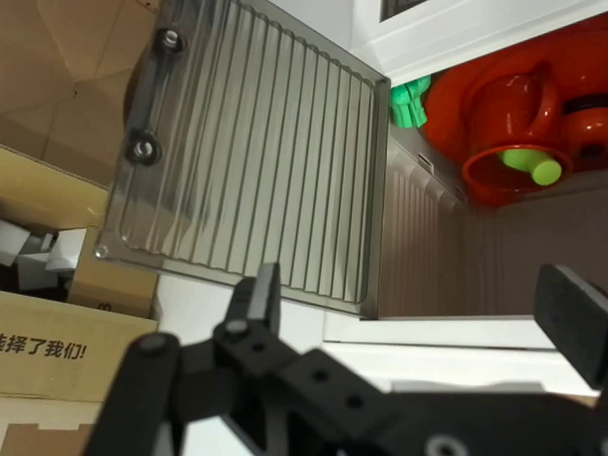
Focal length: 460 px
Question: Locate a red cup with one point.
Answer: (507, 120)

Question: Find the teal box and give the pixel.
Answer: Not in this picture.

